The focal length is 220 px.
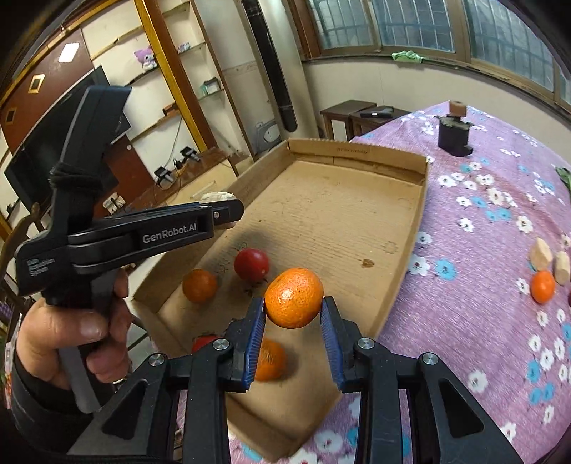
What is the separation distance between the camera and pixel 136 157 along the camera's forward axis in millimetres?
1413

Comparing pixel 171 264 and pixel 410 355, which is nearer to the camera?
pixel 410 355

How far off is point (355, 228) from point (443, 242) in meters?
0.096

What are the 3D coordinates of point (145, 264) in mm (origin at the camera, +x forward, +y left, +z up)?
(1462, 1153, -148)

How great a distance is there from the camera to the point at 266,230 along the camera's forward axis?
0.239m

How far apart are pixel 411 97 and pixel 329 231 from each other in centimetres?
144.2

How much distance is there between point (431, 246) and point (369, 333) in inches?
4.43

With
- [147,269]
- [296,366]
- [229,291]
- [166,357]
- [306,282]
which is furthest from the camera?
[147,269]

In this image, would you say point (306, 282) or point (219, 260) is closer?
point (306, 282)

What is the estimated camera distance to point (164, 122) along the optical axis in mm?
1415

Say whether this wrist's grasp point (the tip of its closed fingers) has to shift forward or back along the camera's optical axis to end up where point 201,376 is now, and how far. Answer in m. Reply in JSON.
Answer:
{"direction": "back", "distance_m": 0.070}

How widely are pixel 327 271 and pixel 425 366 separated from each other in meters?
0.129

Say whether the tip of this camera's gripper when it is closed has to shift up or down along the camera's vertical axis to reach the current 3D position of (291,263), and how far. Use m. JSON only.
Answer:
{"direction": "up", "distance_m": 0.020}

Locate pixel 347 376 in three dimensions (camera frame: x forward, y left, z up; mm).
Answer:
(66, -20, -46)

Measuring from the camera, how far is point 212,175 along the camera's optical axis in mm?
1535

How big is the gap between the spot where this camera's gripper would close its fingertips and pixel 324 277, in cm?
6.2

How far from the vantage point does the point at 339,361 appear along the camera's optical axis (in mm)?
74

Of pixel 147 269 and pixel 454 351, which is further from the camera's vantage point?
pixel 147 269

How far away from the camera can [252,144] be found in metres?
1.967

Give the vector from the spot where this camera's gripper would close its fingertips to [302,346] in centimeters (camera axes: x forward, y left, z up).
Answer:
(2.2, -0.7, -3.8)

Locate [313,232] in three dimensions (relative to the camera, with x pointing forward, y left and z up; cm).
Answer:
(21.9, -2.3, 1.4)

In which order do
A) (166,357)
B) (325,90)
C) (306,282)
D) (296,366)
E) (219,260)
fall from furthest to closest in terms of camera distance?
(325,90) > (219,260) > (296,366) > (306,282) > (166,357)

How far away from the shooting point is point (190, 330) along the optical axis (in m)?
0.181

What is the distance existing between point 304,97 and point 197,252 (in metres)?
1.854

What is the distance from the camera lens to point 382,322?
0.115 metres

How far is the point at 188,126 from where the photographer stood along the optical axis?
152.8 centimetres

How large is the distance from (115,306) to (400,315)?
0.209 metres
